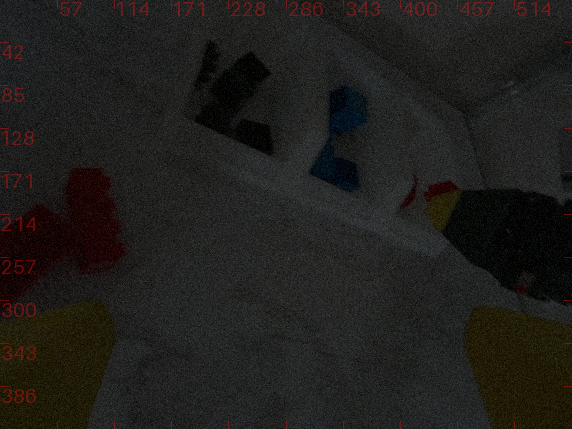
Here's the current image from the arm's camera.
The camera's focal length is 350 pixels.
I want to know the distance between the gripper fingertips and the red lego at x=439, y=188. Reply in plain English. Measured from the fingertips, the red lego at x=439, y=188 is 24.6 centimeters away.
